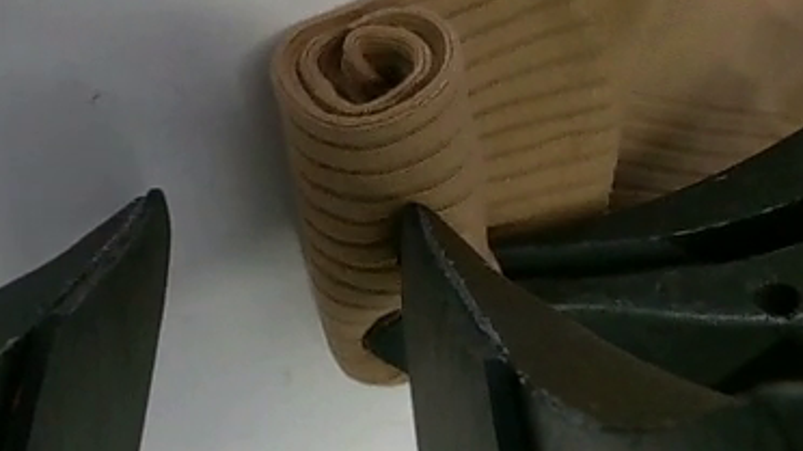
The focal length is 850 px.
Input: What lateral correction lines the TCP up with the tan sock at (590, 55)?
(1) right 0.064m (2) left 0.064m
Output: 1
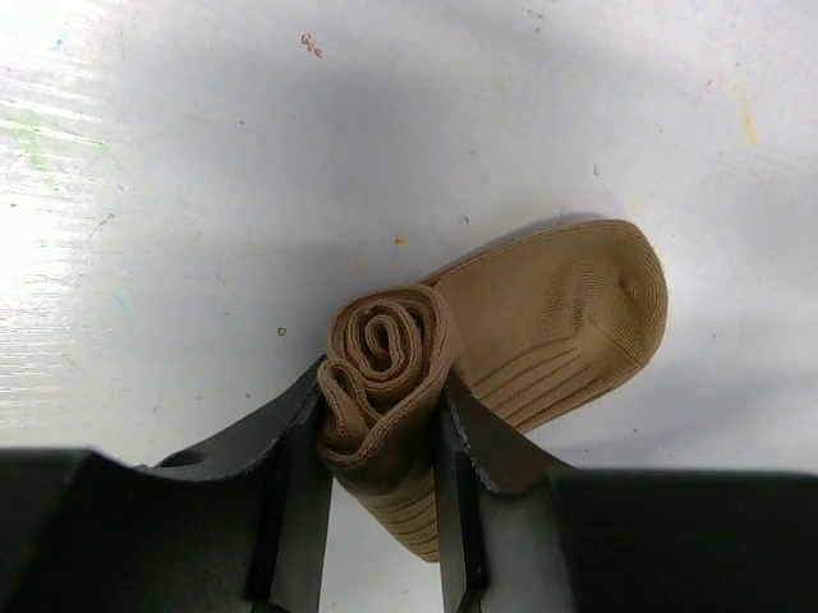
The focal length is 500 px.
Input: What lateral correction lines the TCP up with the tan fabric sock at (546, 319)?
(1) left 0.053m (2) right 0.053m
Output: 2
